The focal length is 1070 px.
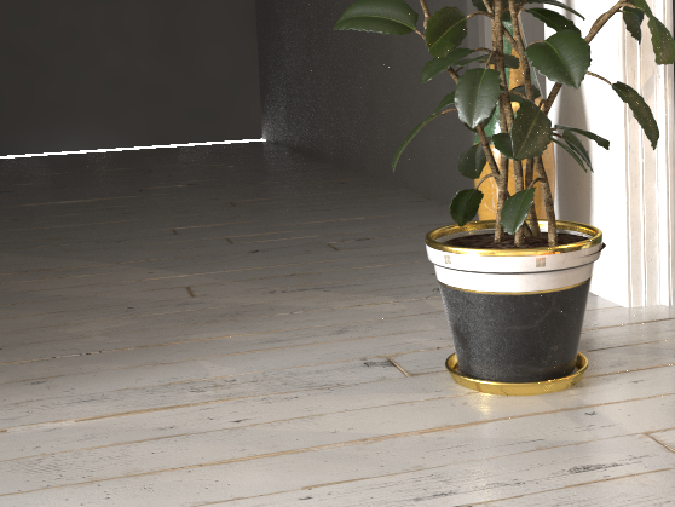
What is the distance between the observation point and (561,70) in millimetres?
1846

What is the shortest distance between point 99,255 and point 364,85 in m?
2.25

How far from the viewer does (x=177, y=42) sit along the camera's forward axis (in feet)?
26.9

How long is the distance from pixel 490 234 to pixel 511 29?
0.66 m

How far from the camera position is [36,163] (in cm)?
728

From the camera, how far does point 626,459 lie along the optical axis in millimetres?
1768

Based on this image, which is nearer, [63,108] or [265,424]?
[265,424]

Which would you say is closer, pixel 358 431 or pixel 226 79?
pixel 358 431

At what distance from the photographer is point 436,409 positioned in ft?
6.72

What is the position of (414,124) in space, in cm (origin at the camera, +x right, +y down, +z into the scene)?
(36, -60, 491)

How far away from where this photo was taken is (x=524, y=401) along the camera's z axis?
2072 mm

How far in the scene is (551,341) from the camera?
82.1 inches

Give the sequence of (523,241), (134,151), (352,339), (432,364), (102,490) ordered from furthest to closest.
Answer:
(134,151) > (352,339) > (432,364) > (523,241) > (102,490)

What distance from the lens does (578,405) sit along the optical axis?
6.66 ft

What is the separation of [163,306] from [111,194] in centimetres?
260

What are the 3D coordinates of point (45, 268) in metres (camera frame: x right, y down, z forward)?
(-0.97, 0.04, 3.62)

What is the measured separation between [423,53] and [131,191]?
5.82 feet

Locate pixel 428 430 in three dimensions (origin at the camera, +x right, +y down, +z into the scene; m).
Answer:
(0.16, 0.31, 1.95)

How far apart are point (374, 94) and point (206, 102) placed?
3147mm

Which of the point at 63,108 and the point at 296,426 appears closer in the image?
the point at 296,426

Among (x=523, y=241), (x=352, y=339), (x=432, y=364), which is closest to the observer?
(x=523, y=241)

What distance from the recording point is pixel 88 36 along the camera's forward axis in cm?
804

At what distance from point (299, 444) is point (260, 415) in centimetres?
18
